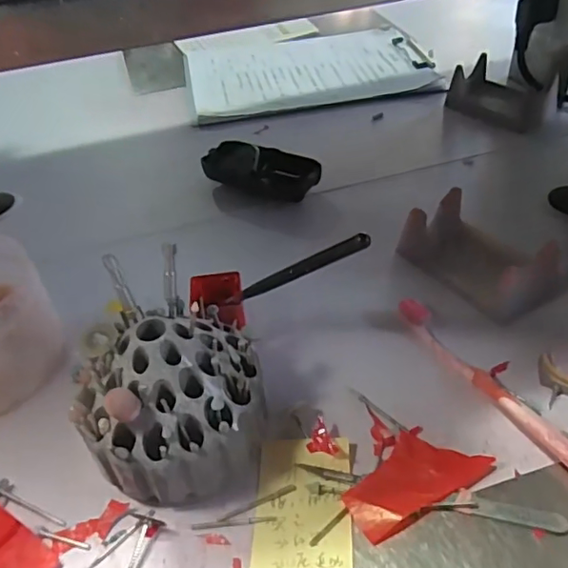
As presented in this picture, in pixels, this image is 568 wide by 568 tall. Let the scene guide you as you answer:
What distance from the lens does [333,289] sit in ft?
1.399

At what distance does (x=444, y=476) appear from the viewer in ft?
0.992

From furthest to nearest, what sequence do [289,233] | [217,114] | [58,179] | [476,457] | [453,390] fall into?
[217,114] > [58,179] > [289,233] > [453,390] > [476,457]

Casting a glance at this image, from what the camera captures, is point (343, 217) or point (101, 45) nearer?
point (101, 45)

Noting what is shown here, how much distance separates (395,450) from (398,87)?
47.9 cm

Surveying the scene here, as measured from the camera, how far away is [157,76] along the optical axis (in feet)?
2.412

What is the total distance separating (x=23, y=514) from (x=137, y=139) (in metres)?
0.429

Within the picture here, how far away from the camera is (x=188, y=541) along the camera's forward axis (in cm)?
28.9

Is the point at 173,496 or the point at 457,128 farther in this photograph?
the point at 457,128

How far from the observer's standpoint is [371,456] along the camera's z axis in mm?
318

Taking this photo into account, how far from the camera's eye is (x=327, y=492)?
0.302m

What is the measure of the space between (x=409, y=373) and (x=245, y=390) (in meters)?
0.118

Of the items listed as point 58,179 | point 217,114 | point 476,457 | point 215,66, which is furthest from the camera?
point 215,66

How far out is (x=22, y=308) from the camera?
1.109ft

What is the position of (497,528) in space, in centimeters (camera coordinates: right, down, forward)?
(10.9, 12.4, 28.2)

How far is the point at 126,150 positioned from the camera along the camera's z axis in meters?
0.602

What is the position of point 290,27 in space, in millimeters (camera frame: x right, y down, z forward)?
(9, -376, 813)

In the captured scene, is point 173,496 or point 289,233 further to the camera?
point 289,233

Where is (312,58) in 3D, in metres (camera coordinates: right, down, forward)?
(0.037, -0.299, 0.737)

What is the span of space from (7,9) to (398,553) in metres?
0.284

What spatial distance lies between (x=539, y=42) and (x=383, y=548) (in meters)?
0.588

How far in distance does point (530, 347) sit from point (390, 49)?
1.688 feet

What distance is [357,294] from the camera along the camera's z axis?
41.9 cm
